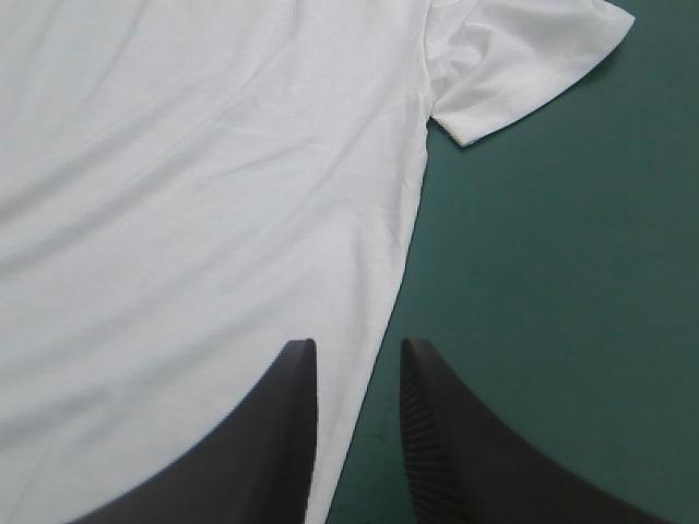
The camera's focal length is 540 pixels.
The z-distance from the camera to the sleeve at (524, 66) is 37.8 centimeters.
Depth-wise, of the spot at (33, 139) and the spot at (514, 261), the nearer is the spot at (514, 261).
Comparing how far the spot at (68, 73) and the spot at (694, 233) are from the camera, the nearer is the spot at (694, 233).
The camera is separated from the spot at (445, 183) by 34.7 centimeters.
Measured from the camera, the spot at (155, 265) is 34.0 centimeters away.
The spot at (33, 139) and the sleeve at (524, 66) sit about 34.7 centimeters from each other.
